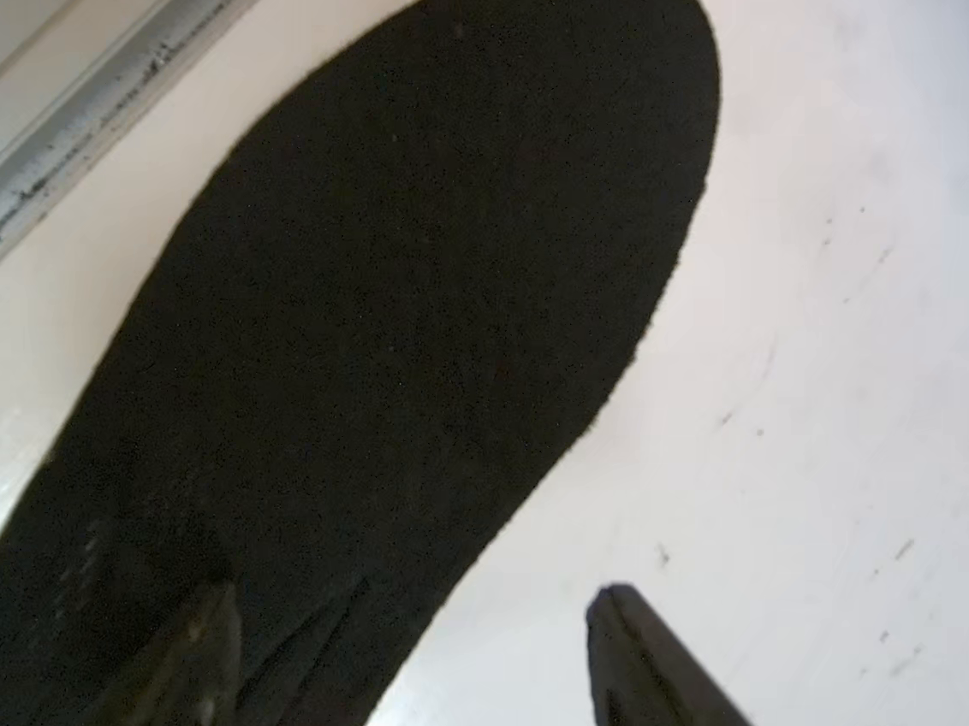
Q1. Could you estimate how far the black insole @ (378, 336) is from the fingertips of the gripper?
a: 8.7 cm
b: 17.6 cm
c: 4.3 cm
A1. c

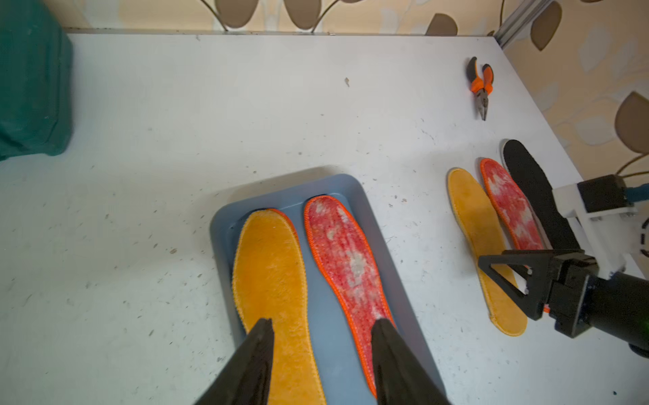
Q2. Could you estimate how far the mustard-yellow insole @ (476, 215) is from the fingertips of the gripper?
a: 17.1 cm
b: 154.9 cm
c: 35.7 cm
d: 74.3 cm
A2. c

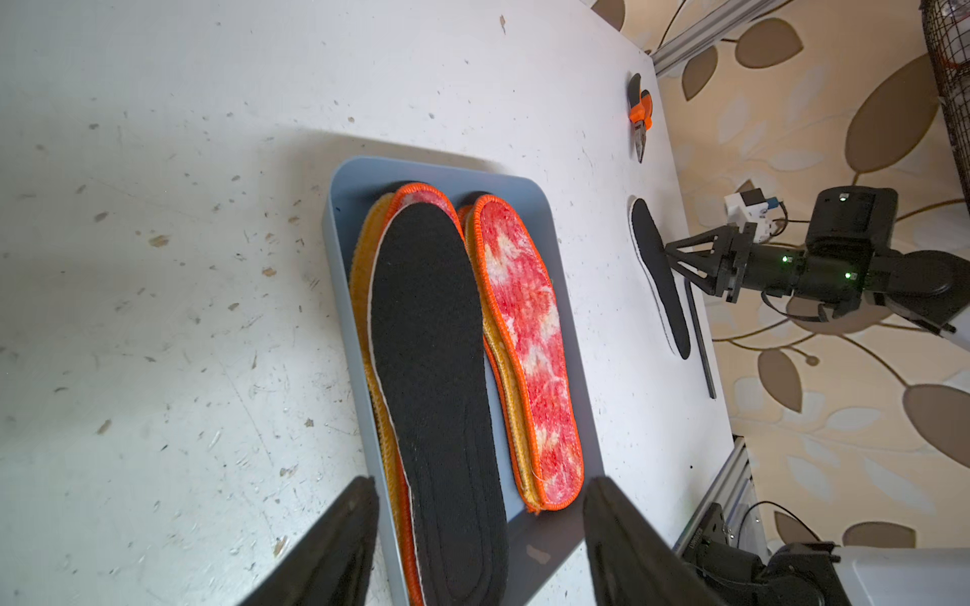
Q3. Could you estimate how far the black insole @ (426, 304) is from the fingertips of the gripper?
a: 6.9 cm
b: 3.9 cm
c: 12.1 cm
d: 21.4 cm
A3. c

